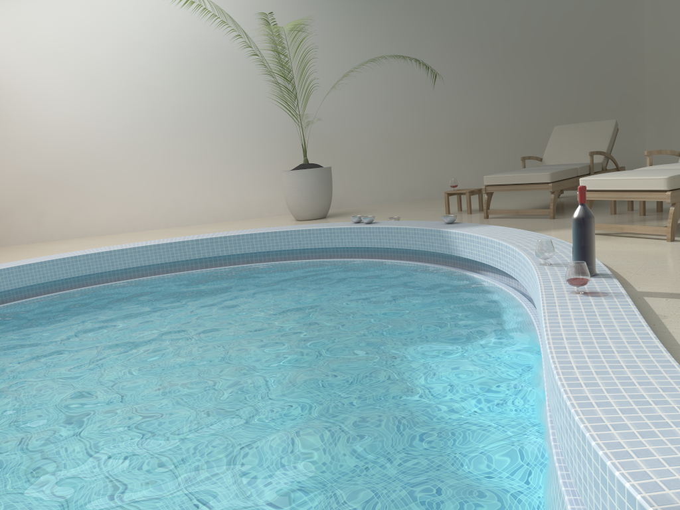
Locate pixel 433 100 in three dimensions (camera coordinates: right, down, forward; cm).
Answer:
(136, -225, 857)

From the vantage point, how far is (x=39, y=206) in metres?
8.03

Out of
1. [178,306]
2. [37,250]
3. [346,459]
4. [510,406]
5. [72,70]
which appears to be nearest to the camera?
[346,459]

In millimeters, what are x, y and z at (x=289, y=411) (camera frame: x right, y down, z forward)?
(-213, 655, 2465)

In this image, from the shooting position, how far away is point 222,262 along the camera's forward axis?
6.21 meters

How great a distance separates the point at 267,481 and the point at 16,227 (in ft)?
24.5

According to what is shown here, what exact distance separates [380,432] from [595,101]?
825 cm

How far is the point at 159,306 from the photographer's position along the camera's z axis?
4.65 meters

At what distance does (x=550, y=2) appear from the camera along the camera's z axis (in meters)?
8.60

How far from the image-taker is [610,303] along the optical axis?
237 cm

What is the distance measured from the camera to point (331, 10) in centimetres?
818

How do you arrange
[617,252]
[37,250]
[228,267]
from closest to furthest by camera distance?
[617,252], [228,267], [37,250]

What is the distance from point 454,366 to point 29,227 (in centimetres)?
718

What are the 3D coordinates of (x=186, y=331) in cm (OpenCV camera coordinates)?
(-100, 50, 386)

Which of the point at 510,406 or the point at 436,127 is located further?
the point at 436,127

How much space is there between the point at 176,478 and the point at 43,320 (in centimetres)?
311

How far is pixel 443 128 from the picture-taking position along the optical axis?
865 cm

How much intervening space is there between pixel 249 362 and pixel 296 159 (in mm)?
5641

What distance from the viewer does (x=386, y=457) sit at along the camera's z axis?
2.01 m

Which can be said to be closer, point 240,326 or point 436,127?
point 240,326

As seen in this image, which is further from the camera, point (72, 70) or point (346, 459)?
point (72, 70)

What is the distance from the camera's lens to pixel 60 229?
812cm

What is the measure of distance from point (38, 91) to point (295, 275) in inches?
195
